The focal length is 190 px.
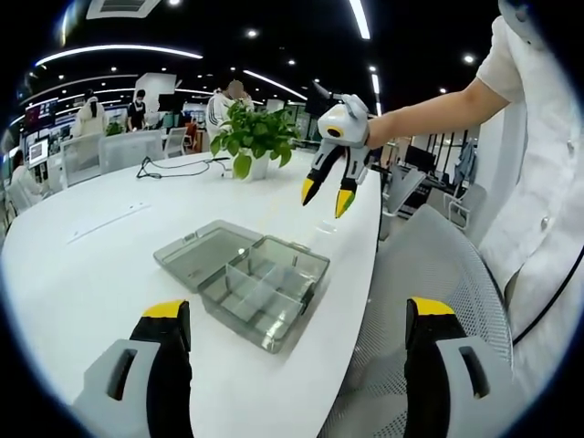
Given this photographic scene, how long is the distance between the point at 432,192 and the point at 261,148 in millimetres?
2713

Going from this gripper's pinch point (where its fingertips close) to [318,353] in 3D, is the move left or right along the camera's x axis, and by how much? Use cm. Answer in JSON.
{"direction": "right", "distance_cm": 2.2}

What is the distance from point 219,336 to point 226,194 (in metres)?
0.451

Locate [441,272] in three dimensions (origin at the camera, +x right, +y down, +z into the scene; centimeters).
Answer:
(20.1, 7.6, 20.3)

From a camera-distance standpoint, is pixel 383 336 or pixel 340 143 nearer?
pixel 383 336

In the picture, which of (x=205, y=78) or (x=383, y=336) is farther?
(x=205, y=78)

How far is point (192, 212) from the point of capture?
430 millimetres

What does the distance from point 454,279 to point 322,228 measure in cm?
33.1

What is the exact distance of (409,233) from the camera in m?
0.334

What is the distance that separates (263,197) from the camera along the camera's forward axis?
59.0cm

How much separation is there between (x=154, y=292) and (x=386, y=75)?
4993mm

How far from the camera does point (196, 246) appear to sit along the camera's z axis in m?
0.287

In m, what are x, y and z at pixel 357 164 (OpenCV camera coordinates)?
(0.100, -0.087, 0.296)

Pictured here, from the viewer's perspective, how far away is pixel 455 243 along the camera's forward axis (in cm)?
20.8

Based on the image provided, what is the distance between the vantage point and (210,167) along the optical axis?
2.749ft

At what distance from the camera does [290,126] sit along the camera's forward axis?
0.679 m

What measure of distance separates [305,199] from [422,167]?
134.28 inches

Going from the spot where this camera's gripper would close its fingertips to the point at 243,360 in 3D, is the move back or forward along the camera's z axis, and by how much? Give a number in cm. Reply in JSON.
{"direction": "forward", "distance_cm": 4.5}

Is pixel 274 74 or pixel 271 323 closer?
pixel 271 323

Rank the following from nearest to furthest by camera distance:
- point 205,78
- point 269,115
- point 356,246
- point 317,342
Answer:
point 317,342 < point 356,246 < point 269,115 < point 205,78

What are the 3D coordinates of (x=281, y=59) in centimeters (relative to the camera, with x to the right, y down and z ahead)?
(-34.9, -371.1, 336.9)

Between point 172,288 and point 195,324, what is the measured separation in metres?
0.073

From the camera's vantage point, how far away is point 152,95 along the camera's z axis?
10.125 ft

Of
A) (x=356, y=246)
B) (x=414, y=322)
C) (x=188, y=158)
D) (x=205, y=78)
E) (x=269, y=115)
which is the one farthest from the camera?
(x=205, y=78)

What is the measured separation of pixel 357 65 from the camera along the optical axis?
122.22 inches

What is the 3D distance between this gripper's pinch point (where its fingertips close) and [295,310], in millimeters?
93

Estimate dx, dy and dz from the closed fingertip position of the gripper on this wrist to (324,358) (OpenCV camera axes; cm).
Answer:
(2.9, 10.5, 6.3)
